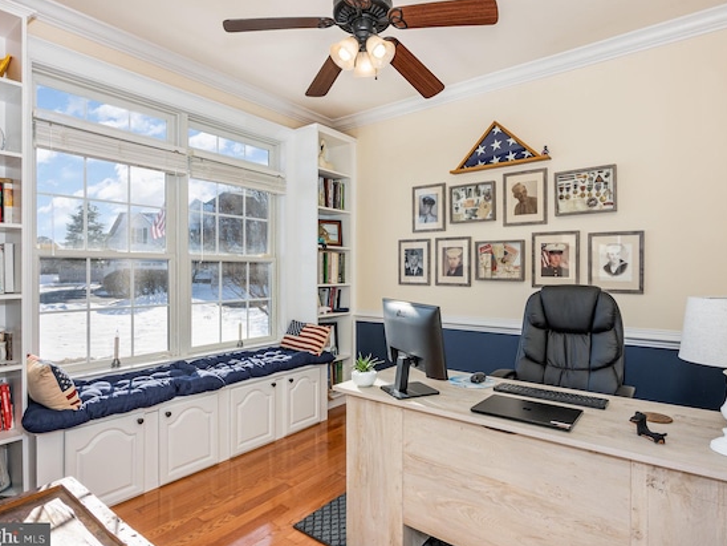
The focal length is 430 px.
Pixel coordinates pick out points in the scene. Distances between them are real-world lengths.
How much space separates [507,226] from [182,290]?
2.47 metres

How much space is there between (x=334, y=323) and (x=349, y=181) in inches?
54.7

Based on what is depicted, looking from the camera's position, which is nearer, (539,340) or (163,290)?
(539,340)

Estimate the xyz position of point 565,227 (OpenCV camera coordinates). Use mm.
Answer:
(1435, -320, 2949)

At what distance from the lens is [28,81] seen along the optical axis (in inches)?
89.9

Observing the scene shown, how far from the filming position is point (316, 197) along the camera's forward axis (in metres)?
3.73

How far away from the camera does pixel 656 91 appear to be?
103 inches

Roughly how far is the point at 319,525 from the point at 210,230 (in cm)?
222

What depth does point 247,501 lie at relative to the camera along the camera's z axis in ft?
8.03

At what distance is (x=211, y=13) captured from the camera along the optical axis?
2.53 meters

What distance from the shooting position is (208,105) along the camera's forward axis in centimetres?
324

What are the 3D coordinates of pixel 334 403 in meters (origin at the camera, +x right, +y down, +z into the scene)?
(-0.26, 1.21, 4.00)

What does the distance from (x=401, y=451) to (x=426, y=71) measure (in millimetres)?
1889

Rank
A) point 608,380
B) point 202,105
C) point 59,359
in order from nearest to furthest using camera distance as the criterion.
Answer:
point 608,380
point 59,359
point 202,105

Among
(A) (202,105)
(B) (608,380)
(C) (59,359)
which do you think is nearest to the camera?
(B) (608,380)

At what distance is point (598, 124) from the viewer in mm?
2820

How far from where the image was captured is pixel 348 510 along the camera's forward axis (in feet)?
6.45

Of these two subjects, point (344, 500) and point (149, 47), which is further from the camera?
point (149, 47)

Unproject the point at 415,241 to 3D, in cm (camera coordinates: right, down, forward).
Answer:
(47, -28, 373)

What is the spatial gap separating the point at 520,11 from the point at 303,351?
9.24ft

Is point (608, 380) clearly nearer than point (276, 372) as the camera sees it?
Yes

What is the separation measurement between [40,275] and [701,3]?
4.10 m

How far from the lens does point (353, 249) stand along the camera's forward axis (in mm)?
4148
